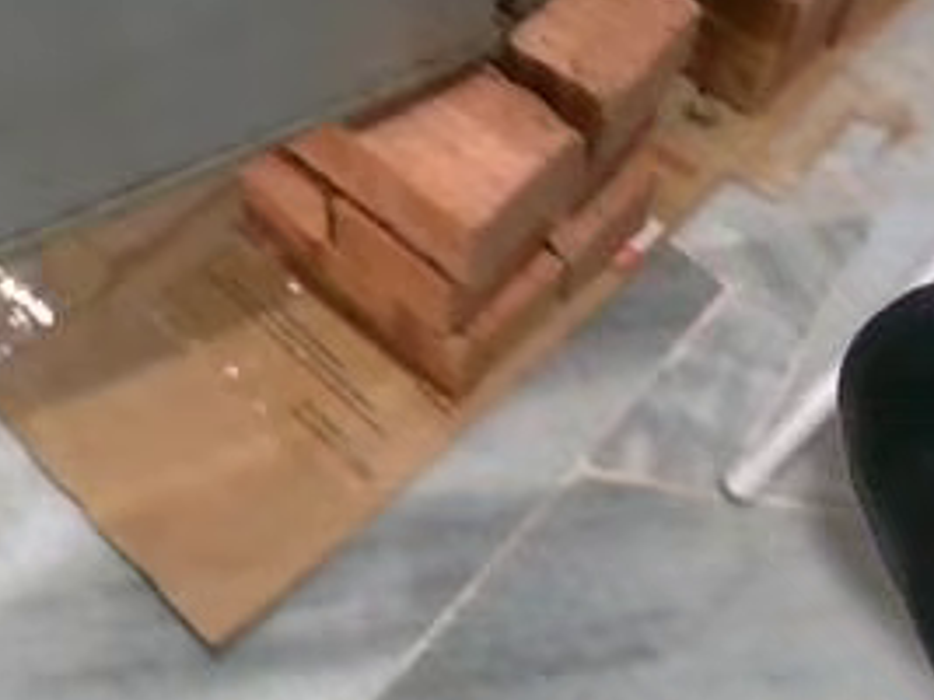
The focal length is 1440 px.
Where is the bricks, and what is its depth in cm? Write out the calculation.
Location: (484, 180)
Edges: (387, 226), (514, 80)
Apparent size = √((514 - 387)² + (226 - 80)²) = 194 px
Real size ≈ 10.1 cm
Depth = focal length · real size / apparent size = 1440 · 10.1 / 194 = 75.0 cm
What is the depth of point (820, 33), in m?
0.957
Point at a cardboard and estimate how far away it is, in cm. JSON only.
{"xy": [232, 407], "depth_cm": 86.9}
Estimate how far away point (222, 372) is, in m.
0.881
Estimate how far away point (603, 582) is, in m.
0.816
